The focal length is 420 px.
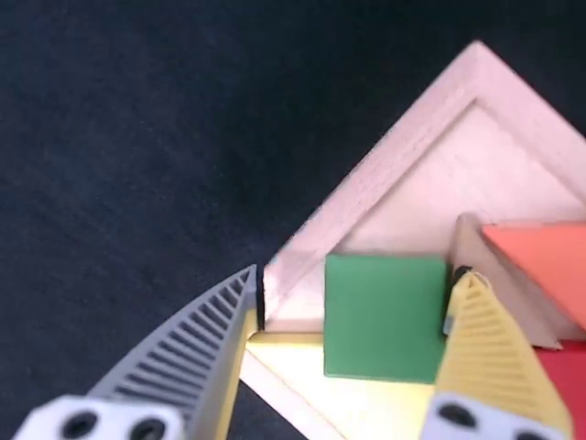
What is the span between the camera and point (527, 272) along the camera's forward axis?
0.391ft

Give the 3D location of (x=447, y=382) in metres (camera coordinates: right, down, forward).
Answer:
(0.033, 0.034, 0.084)

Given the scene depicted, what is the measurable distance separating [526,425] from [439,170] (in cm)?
6.8

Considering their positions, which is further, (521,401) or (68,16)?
(68,16)

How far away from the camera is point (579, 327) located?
0.12 m

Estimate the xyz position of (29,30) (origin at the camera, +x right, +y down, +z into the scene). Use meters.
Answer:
(-0.077, -0.056, 0.127)

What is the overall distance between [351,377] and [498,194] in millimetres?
68

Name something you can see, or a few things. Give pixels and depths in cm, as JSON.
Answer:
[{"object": "green square", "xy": [385, 315], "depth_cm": 12.1}, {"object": "tray", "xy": [395, 147], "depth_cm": 11.7}]

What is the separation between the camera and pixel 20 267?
147 mm

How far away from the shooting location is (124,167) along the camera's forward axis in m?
0.13

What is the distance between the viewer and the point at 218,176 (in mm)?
128

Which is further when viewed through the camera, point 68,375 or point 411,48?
point 68,375

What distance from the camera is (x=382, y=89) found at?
115mm

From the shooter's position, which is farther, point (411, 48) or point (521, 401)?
point (411, 48)

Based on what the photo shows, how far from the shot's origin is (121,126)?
0.13 metres

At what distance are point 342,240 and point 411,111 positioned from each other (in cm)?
4.2

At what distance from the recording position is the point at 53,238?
142 mm

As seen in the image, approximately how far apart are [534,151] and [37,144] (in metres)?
0.15
